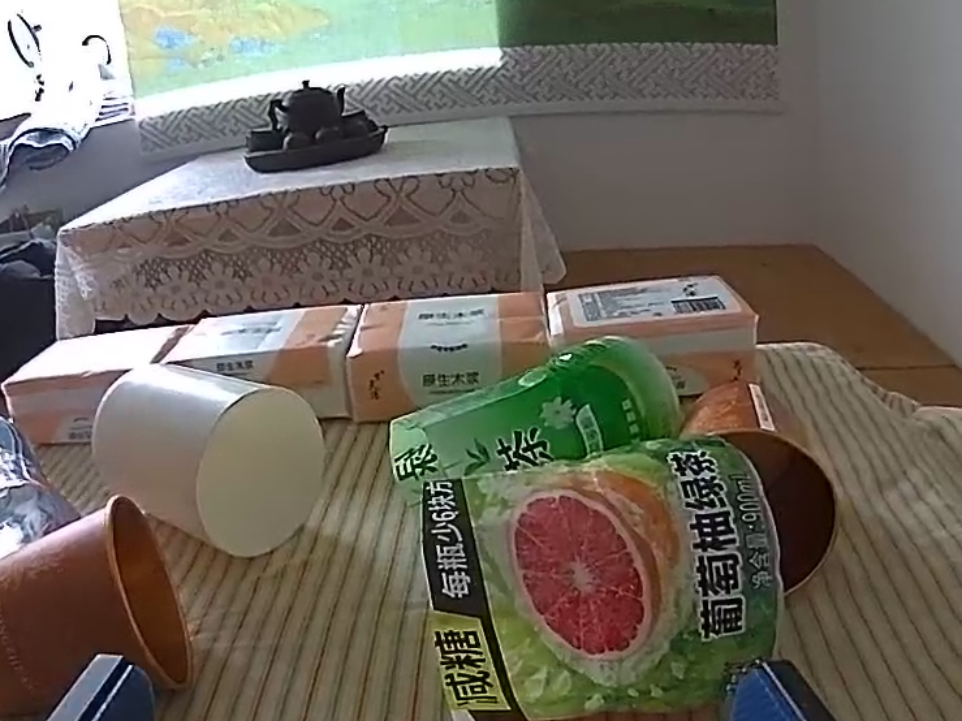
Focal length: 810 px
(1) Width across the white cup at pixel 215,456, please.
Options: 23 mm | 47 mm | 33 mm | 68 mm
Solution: 68 mm
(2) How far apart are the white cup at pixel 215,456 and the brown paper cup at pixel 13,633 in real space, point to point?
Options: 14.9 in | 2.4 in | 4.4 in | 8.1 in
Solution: 4.4 in
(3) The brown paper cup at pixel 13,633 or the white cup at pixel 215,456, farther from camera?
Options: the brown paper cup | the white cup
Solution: the white cup
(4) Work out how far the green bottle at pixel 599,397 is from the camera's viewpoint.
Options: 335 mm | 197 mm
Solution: 335 mm
